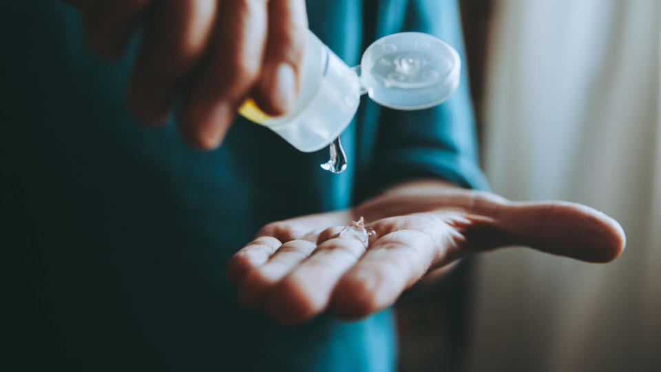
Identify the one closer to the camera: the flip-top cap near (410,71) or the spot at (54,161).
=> the flip-top cap near (410,71)
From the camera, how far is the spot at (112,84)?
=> 21.1cm
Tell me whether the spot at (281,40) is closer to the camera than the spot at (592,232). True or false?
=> true
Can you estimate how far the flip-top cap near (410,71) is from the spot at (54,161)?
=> 14.9cm
